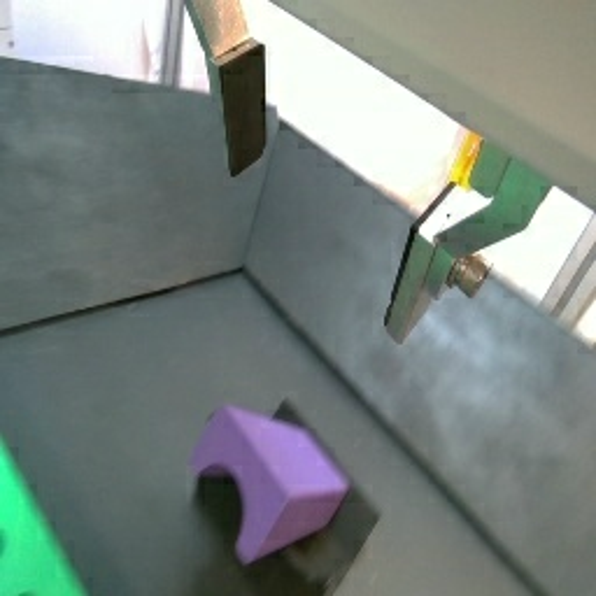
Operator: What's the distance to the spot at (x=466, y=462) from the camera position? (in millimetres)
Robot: 401 millimeters
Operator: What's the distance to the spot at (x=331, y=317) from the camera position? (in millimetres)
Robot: 498 millimeters
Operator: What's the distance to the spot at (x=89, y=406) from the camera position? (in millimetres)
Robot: 333 millimeters
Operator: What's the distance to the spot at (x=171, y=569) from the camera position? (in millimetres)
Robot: 267 millimeters
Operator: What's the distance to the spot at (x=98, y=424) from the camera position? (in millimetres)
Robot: 325 millimeters
